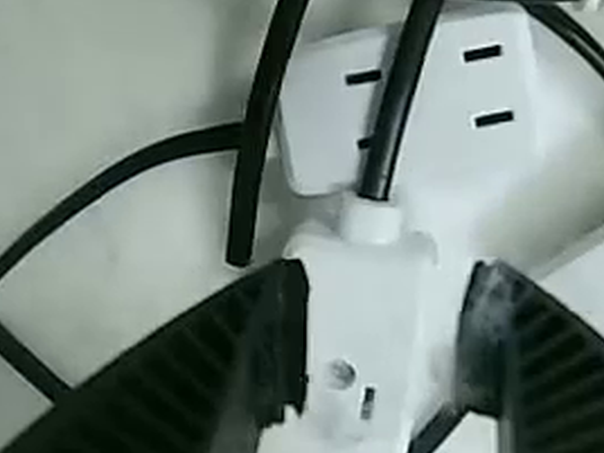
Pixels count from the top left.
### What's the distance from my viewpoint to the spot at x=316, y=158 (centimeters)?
about 18.3cm

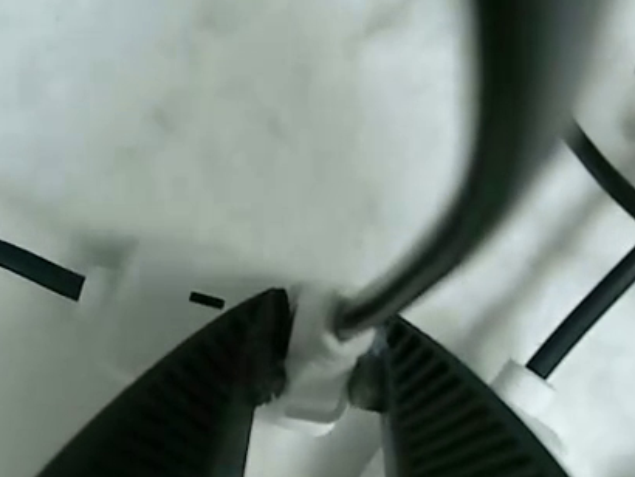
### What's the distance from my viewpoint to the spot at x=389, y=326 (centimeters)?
about 12.8cm

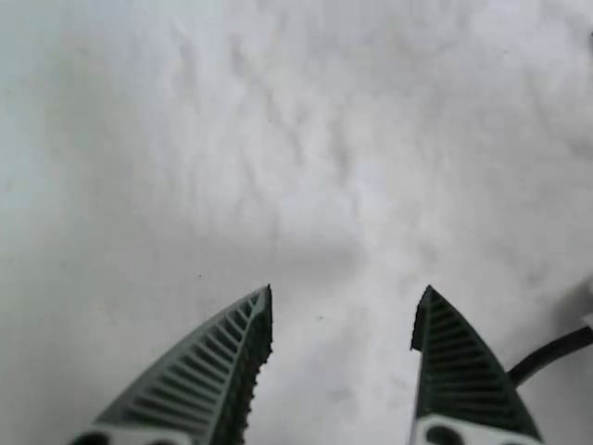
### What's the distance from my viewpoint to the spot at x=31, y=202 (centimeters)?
about 17.8cm

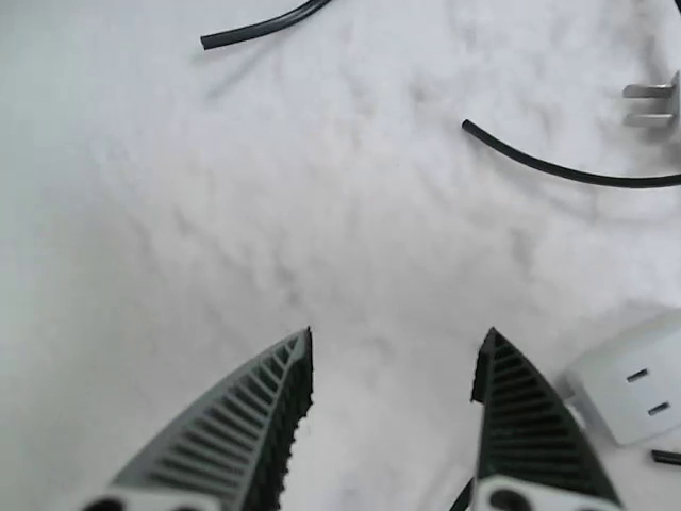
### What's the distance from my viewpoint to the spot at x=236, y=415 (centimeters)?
about 9.3cm

